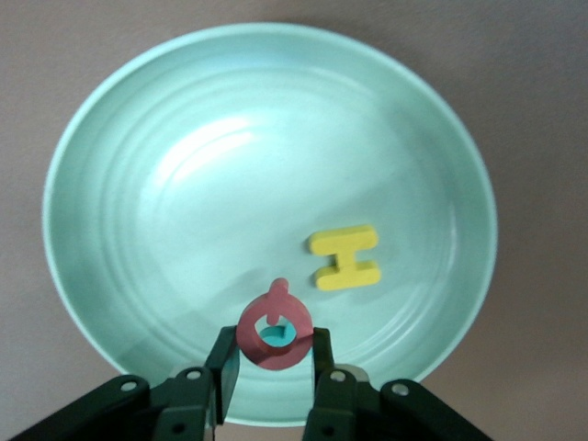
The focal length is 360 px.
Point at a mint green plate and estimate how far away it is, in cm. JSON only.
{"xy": [109, 138], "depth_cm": 15.1}
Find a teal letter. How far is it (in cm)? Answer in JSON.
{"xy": [274, 336], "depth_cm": 15.1}
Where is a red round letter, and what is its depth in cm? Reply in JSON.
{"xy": [251, 331], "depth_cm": 14.3}
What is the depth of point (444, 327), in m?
0.177
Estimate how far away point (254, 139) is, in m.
0.160
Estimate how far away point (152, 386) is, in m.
0.190
